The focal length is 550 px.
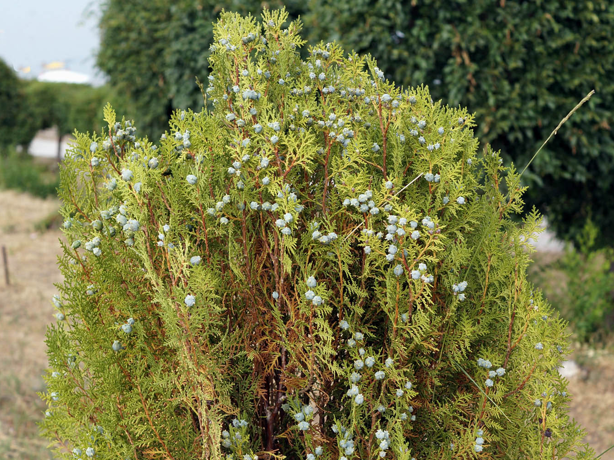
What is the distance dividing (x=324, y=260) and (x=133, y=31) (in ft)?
20.9

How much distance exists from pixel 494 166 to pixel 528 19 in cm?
349

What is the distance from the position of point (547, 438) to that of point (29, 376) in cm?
468

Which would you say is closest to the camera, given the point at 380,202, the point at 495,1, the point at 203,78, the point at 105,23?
the point at 380,202

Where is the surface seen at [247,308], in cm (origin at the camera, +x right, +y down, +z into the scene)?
(-20, 27, 185)

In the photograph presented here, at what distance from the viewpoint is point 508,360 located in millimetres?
1891

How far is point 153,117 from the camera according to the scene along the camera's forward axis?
282 inches

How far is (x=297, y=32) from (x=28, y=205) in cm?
1096

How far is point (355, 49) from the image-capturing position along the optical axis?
16.6 feet

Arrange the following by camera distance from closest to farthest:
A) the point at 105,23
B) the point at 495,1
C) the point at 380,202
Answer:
1. the point at 380,202
2. the point at 495,1
3. the point at 105,23

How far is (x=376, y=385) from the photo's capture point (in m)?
1.79

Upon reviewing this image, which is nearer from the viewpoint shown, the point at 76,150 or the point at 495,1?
the point at 76,150

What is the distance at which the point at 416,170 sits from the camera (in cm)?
186

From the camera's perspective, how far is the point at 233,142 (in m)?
1.79

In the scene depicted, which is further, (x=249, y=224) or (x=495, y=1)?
(x=495, y=1)

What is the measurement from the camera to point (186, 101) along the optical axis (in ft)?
20.6

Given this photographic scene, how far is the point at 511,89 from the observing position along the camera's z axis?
16.3 ft

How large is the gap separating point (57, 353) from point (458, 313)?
4.70 ft

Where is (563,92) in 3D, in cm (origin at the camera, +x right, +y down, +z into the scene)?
(243, -130, 517)

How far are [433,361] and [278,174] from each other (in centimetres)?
83

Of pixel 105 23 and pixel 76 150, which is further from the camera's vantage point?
pixel 105 23

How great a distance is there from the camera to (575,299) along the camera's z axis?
19.7 ft

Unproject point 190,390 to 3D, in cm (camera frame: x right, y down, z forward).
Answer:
(-37, 51, 174)
